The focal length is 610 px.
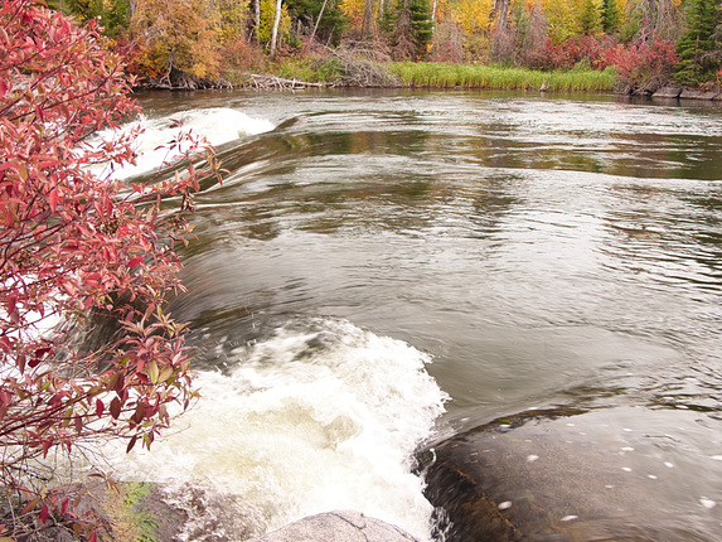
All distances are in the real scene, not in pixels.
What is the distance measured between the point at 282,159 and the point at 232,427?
28.5 ft

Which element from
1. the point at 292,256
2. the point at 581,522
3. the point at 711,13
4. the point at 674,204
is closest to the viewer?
the point at 581,522

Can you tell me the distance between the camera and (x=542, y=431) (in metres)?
3.34

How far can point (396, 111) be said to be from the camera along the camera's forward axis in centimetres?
1968

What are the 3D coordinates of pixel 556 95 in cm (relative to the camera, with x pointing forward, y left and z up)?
(2968, -955, 860)

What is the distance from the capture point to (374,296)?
5.33 m

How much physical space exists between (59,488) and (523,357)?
304 centimetres

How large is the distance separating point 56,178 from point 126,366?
1.95 ft

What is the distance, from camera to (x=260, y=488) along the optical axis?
3.05 metres

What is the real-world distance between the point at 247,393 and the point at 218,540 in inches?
50.8

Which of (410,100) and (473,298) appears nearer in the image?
(473,298)

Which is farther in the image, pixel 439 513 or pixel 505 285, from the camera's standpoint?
pixel 505 285

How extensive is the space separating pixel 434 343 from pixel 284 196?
188 inches

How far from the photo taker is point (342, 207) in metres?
8.10

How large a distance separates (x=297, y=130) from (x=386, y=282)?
34.7ft

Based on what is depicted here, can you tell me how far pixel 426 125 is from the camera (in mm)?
16163

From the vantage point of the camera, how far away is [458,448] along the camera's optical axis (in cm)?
329

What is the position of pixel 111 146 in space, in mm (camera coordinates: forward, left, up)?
(2380, 974, 485)

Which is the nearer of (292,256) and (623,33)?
(292,256)

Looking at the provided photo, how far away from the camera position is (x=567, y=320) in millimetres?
4890

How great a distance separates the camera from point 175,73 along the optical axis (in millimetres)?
28968

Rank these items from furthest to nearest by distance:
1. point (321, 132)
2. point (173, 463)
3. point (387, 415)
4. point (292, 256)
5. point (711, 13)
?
point (711, 13) → point (321, 132) → point (292, 256) → point (387, 415) → point (173, 463)

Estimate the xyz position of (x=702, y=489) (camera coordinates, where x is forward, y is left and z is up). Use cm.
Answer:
(286, -161, -103)
